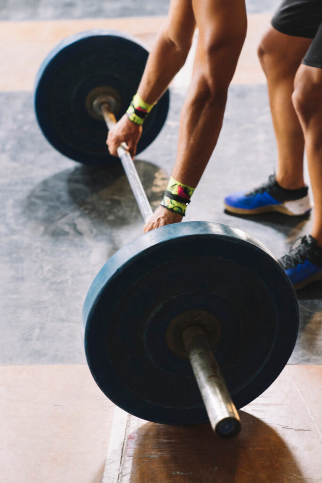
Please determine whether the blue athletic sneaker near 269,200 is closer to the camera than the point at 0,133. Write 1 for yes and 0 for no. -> 1
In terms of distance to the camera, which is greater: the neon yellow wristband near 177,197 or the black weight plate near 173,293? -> The neon yellow wristband.
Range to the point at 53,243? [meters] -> 2.19 meters.
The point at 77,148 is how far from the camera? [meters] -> 2.47 meters.
